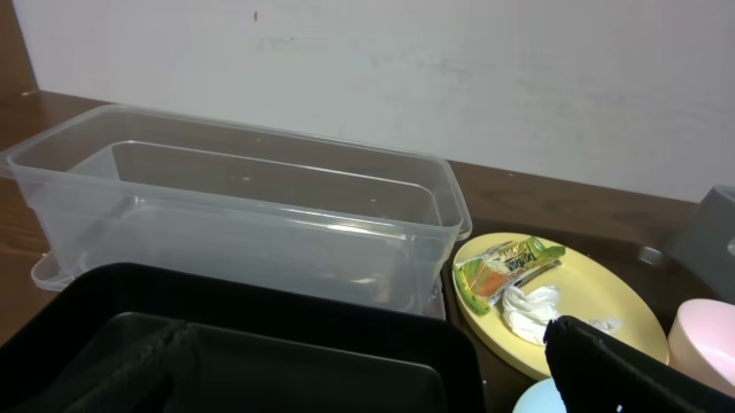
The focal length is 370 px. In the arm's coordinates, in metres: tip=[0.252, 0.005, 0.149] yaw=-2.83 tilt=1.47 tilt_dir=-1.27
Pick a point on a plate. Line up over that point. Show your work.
Plate: pixel (598, 297)
Where the gripper would land: below the image
Gap right in the image ~ 0.260 m
Gap up in the image ~ 0.207 m
Image right, in the arm's axes = (cos(yaw), sin(yaw)) = (cos(-2.83), sin(-2.83)) = (-0.952, -0.307)
Image up, in the arm's axes = (-sin(yaw), cos(yaw)) = (0.307, -0.952)
Move = gap right * image right + gap up * image up = 0.260 * (-0.952, -0.307) + 0.207 * (0.307, -0.952) = (-0.184, -0.277) m
Goal = tip + move = (0.252, 0.005) + (-0.184, -0.277) = (0.068, -0.272) m
Distance to move = sqrt((-0.184)**2 + (-0.277)**2) = 0.333 m
Already lined up (within 0.02 m)? 0.333 >= 0.02, so no
